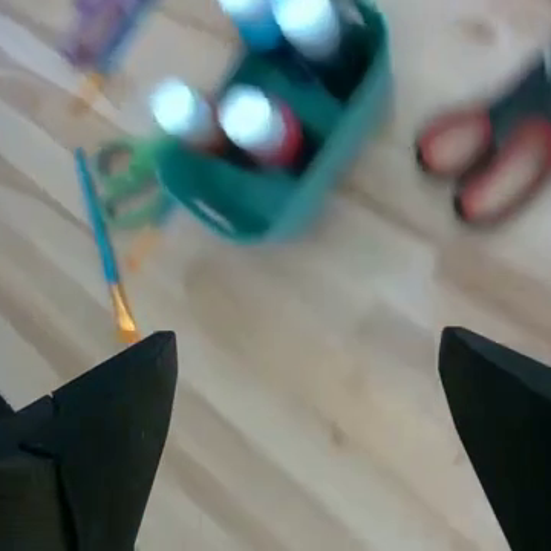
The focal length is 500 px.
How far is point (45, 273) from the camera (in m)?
0.447
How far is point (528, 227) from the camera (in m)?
0.284
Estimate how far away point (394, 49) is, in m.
0.321
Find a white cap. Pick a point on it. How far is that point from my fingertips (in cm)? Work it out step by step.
Where the fingertips would meet: pixel (321, 354), depth ≈ 10.9 cm
White cap: pixel (253, 124), depth ≈ 24.6 cm
Ahead = object depth - fingertip depth = 24.6 - 10.9 = 13.7 cm
Right of the fingertips ≈ -2.0 cm
Down from the fingertips ≈ -9.1 cm
Straight-line distance = sqrt(ahead^2 + right^2 + down^2) = sqrt(13.7^2 + (-2.0)^2 + (-9.1)^2) = 16.6 cm
